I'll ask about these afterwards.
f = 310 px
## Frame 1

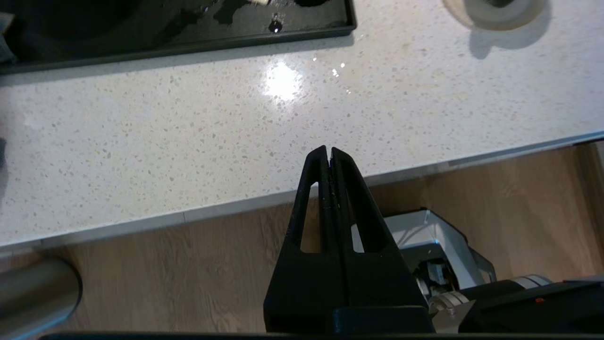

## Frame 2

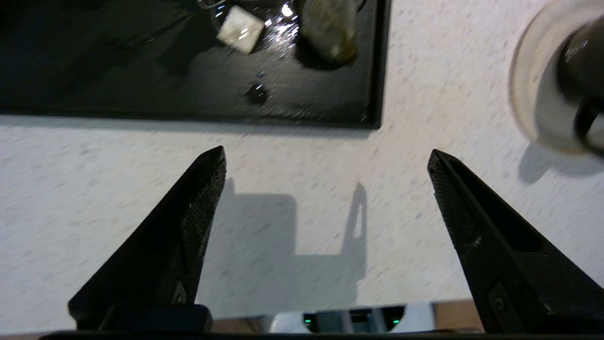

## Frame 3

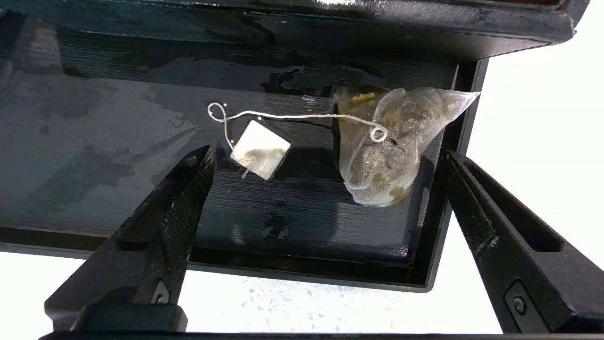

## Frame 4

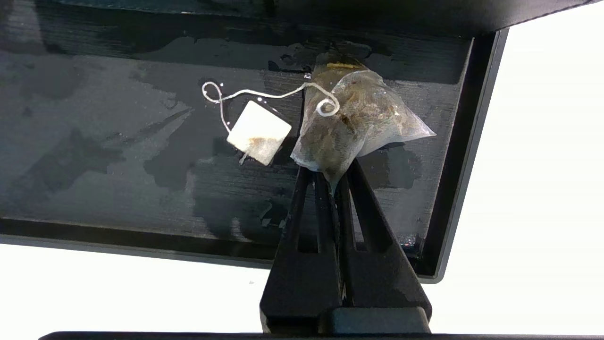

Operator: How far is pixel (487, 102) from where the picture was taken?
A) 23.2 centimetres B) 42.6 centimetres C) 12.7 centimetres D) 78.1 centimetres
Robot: C) 12.7 centimetres
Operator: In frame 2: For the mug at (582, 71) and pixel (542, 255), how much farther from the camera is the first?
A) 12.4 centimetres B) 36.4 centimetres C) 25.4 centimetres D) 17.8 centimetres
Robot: A) 12.4 centimetres
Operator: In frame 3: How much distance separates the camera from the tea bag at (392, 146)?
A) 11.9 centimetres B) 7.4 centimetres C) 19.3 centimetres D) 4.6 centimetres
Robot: A) 11.9 centimetres
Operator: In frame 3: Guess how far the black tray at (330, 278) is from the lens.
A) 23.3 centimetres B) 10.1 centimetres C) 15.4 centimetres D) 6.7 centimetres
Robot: C) 15.4 centimetres
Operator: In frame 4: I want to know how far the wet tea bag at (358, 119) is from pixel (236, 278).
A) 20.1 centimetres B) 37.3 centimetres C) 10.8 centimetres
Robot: C) 10.8 centimetres
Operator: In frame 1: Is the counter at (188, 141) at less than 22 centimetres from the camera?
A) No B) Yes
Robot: A) No
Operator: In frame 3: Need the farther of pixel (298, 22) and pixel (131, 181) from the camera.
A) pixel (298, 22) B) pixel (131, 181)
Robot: B) pixel (131, 181)
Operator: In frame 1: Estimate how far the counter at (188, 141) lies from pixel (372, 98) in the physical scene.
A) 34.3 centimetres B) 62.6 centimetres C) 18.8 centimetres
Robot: C) 18.8 centimetres
